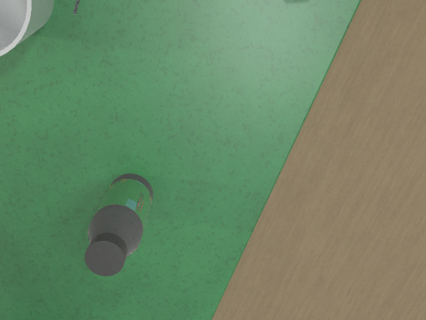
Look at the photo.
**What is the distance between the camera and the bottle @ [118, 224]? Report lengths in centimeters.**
It's 37.9 centimeters away.

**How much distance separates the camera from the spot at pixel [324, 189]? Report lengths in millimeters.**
Looks like 1474 millimeters.

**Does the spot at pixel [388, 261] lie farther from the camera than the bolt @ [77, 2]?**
yes

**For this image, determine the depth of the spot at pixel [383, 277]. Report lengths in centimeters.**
Depth: 157.0 centimeters.

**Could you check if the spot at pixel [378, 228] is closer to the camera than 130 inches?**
yes

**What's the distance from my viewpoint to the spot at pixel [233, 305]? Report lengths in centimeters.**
Maybe 160.3 centimeters.

